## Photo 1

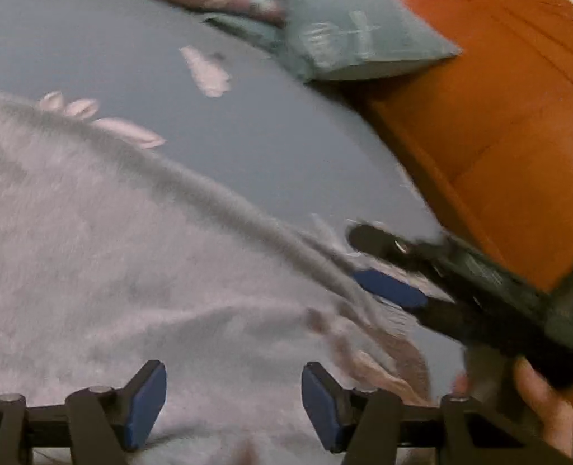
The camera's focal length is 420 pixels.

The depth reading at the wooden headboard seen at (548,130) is 714 mm.
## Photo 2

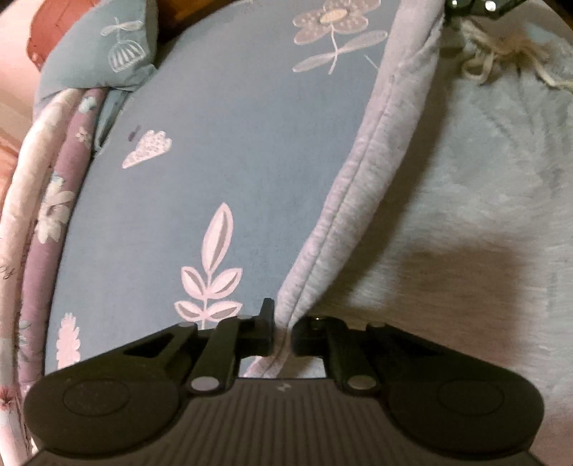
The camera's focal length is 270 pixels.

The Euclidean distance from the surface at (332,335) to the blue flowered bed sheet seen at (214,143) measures 266 mm.
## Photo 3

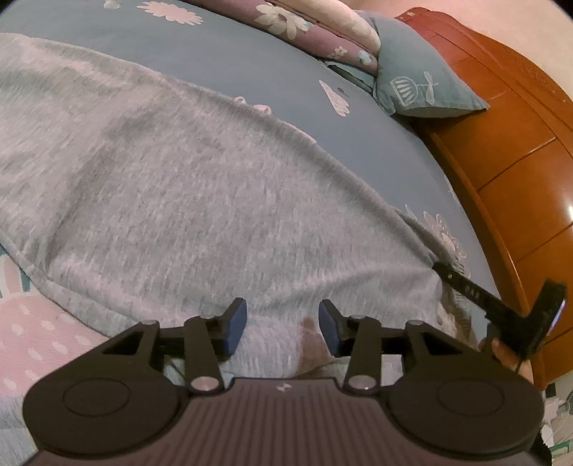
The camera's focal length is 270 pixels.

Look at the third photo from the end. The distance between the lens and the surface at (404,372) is 338 mm.
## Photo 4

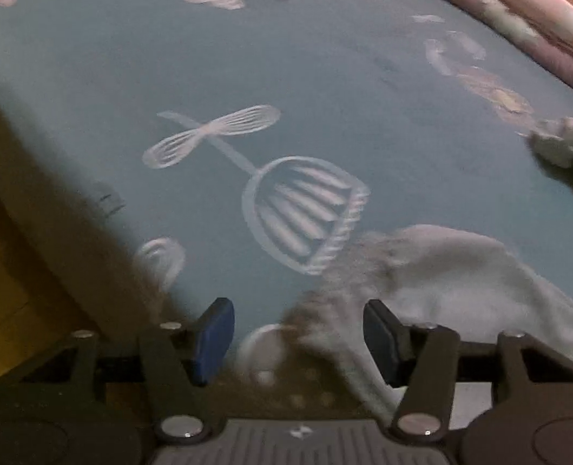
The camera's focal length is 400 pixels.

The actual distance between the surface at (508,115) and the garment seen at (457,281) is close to 395 mm.
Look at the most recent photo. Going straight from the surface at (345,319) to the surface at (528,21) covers 1047 mm.
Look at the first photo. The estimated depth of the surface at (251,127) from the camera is 522 mm.
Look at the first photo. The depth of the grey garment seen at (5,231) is 197 mm.
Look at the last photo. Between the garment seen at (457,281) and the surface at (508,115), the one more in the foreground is the garment seen at (457,281).
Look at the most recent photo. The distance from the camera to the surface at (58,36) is 324 mm.
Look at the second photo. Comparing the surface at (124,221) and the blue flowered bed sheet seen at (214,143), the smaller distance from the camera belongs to the blue flowered bed sheet seen at (214,143).
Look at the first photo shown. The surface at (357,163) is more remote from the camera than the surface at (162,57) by 210 mm.
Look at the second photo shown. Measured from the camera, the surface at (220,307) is 210 mm away.
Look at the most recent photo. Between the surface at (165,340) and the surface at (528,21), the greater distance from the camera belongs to the surface at (528,21).
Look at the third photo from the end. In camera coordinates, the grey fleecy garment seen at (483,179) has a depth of 142 mm.
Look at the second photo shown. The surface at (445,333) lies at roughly 132 mm from the camera.
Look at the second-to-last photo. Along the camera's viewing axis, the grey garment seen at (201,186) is 182 mm out.
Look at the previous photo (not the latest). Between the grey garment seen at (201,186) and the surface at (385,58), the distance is 854 mm.
